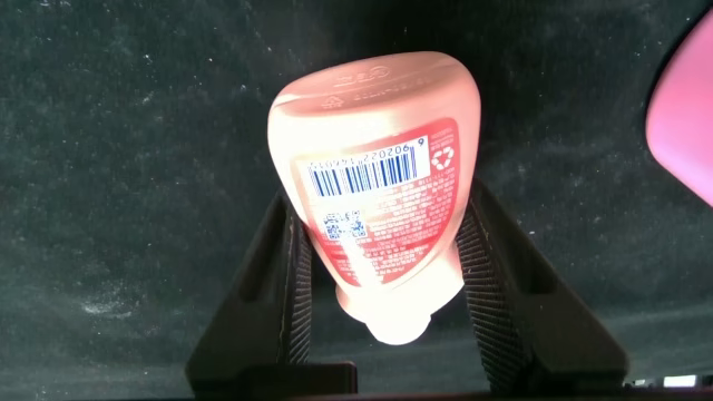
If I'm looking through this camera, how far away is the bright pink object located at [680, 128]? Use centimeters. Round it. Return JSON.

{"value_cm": 10}

